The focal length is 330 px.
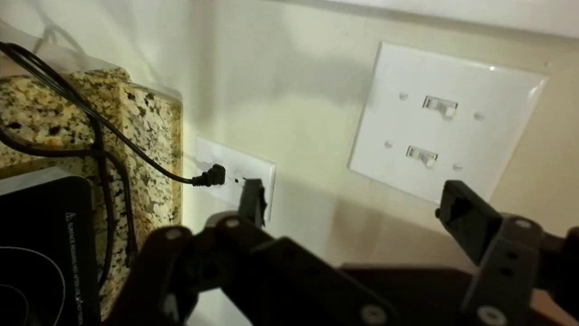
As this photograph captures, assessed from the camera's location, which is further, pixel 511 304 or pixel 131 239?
pixel 131 239

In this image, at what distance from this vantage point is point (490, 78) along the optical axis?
0.821 ft

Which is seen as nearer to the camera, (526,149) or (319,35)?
(526,149)

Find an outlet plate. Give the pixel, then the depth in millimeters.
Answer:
(260, 165), 398 millimeters

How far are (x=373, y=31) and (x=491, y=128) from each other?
0.124 m

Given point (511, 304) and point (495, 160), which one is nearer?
point (511, 304)

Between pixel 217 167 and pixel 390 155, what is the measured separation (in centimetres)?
22.4

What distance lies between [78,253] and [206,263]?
1.319ft

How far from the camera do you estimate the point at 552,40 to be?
0.744ft

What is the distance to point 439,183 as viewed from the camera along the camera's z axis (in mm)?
293

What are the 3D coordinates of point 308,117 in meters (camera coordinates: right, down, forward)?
(0.018, -0.048, 0.343)

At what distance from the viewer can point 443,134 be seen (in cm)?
27.8

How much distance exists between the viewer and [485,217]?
0.413ft

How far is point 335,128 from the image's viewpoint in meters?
0.332

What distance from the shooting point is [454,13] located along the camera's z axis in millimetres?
239

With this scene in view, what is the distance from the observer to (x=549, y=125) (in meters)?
0.241

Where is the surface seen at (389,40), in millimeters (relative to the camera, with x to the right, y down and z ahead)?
(82, -104, 281)

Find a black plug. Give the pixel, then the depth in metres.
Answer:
[213, 175], 0.421 metres

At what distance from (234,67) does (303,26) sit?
0.097 metres
